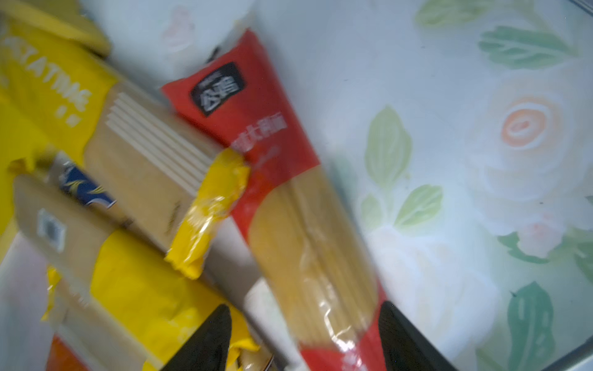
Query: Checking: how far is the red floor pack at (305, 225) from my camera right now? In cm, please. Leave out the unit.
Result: 14
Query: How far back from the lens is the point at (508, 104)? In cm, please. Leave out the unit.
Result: 13
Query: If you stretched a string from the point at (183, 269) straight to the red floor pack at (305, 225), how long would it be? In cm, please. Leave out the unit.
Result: 10
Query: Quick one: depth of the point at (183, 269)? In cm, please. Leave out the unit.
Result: 15
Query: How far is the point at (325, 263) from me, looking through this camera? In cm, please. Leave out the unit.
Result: 13
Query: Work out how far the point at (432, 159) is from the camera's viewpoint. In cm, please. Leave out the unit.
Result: 15
